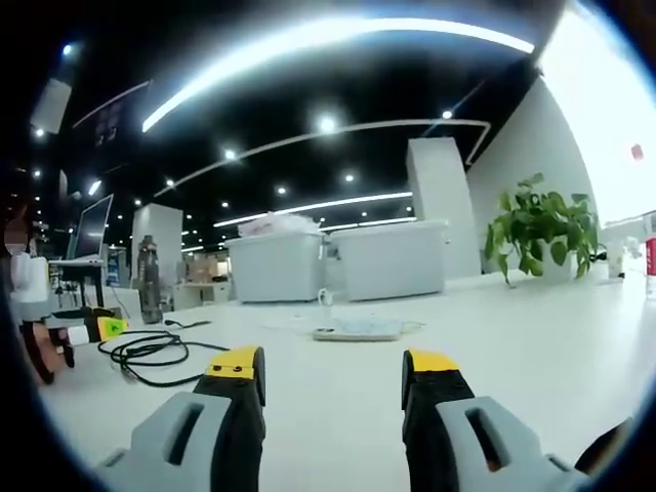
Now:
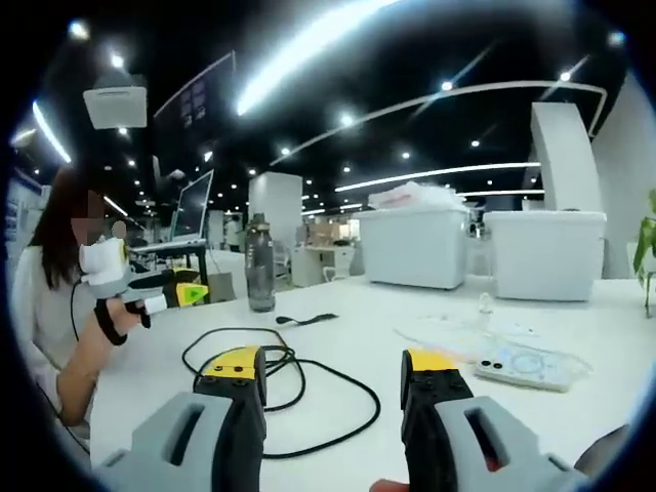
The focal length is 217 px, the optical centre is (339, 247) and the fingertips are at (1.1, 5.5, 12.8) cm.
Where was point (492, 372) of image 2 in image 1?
[326, 335]
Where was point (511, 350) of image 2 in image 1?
[347, 322]
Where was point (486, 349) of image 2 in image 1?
[325, 325]
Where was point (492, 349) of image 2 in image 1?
[330, 324]
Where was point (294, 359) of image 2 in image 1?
[181, 340]
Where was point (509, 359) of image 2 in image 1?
[342, 326]
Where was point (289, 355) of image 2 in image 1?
[177, 339]
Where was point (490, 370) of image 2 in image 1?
[324, 333]
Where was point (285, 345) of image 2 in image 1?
[172, 334]
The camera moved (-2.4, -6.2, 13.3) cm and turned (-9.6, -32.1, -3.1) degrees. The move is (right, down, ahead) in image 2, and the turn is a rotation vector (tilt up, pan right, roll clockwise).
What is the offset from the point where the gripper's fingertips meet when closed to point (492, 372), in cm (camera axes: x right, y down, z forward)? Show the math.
Same point in image 1: (326, 335)
Lens distortion: too large to triangulate
Depth by eye ~ 18.0 cm
Right of the camera ~ 18.6 cm
Down from the camera ~ 15.2 cm
Offset = (right, down, depth) - fingertips = (18.6, 15.2, 18.0) - (1.1, 5.5, 12.8) = (17.5, 9.7, 5.2) cm
Between the fingers? no
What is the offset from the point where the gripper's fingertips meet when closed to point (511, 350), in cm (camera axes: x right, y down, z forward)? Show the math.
Same point in image 1: (347, 322)
Lens distortion: too large to triangulate
Depth by eye ~ 20.8 cm
Right of the camera ~ 24.6 cm
Down from the camera ~ 14.6 cm
Offset = (right, down, depth) - fingertips = (24.6, 14.6, 20.8) - (1.1, 5.5, 12.8) = (23.5, 9.1, 8.0) cm
Between the fingers? no
